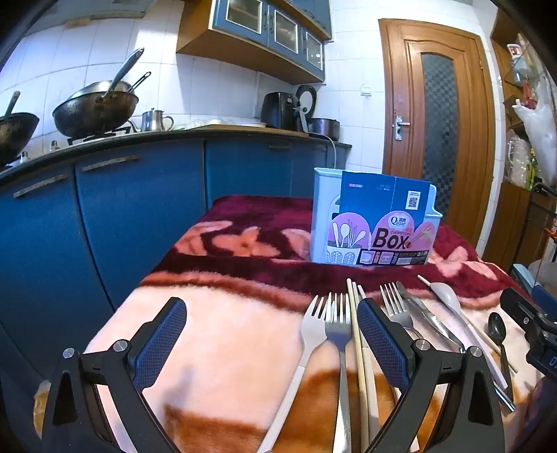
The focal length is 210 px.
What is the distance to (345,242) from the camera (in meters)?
0.251

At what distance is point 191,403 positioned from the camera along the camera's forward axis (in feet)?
0.329

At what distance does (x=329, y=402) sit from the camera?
4.12 inches

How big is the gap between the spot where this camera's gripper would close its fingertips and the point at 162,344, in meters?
0.073

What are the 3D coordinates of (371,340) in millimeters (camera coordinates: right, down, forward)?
(47, 49, 87)

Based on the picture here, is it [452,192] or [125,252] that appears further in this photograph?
[452,192]

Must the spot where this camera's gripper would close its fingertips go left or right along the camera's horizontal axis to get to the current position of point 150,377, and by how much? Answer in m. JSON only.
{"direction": "left", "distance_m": 0.048}

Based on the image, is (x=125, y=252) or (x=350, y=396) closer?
(x=350, y=396)

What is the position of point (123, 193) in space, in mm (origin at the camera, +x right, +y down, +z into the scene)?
(-366, -109, 422)

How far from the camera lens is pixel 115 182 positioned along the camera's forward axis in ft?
1.298

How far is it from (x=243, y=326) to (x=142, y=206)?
0.465 meters

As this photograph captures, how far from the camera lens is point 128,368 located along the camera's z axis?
52 mm

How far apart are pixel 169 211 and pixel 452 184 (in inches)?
64.18

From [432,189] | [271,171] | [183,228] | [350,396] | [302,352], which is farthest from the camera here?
[271,171]

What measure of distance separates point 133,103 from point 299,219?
0.639 metres

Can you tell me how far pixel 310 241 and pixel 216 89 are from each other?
3.921 ft

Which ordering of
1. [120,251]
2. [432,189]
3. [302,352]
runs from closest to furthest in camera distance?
[302,352] < [432,189] < [120,251]

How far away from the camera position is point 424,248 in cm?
25.2

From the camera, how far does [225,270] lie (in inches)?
9.56

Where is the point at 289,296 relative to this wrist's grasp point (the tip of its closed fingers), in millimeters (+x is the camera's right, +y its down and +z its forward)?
(15, 21, 72)

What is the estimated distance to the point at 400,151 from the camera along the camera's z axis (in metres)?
1.217

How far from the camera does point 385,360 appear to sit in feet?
0.229

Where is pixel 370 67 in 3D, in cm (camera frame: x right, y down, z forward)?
(72.1, -126.9, 109.3)

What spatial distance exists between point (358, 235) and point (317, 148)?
1.002m

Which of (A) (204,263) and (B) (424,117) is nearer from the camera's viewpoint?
(A) (204,263)

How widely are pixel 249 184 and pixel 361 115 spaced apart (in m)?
1.155

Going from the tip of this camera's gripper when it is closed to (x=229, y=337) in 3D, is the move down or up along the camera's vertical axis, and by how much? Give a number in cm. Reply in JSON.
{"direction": "down", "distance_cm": 4.4}
